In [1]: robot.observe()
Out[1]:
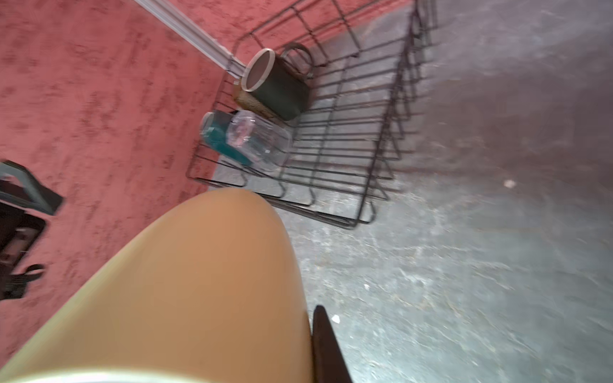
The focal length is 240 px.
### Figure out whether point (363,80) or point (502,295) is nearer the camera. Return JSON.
{"value": "point (502,295)"}

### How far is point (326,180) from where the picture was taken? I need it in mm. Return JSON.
{"value_mm": 400}

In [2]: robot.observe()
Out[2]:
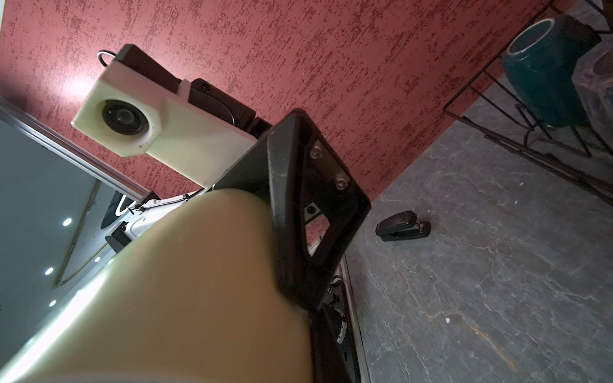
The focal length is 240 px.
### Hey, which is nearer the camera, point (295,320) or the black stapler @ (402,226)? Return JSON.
{"value": "point (295,320)"}

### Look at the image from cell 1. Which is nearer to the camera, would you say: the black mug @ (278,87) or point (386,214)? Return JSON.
{"value": "point (386,214)"}

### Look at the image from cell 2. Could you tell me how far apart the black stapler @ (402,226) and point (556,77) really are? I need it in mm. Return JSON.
{"value_mm": 274}

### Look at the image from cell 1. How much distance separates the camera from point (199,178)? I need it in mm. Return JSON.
{"value_mm": 712}

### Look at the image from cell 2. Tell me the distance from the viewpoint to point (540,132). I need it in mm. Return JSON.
{"value_mm": 371}

